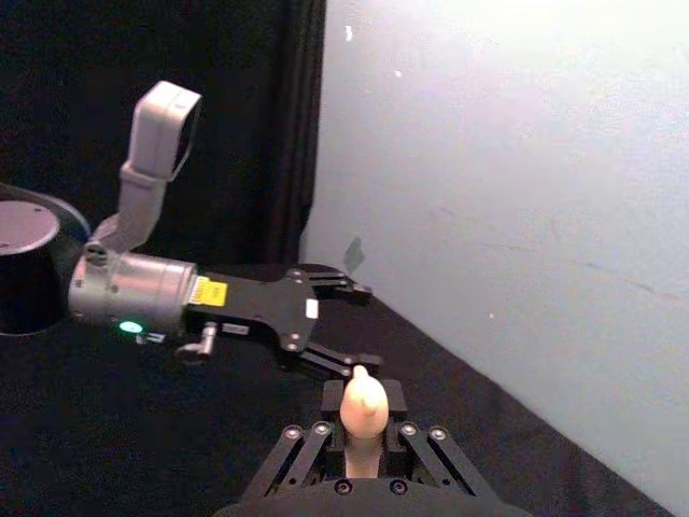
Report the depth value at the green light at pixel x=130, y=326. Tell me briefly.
That's 30.3 cm.
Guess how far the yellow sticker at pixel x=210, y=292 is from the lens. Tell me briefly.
Looks like 31.9 cm.
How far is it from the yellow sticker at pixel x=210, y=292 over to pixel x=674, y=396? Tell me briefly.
roughly 40.0 cm
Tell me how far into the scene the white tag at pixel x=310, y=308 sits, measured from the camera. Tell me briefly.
Roughly 33.1 cm from the viewpoint.
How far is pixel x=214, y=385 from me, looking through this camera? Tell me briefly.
The depth is 43.8 cm.
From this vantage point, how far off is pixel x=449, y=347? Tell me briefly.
The camera is 60.1 cm from pixel x=449, y=347.
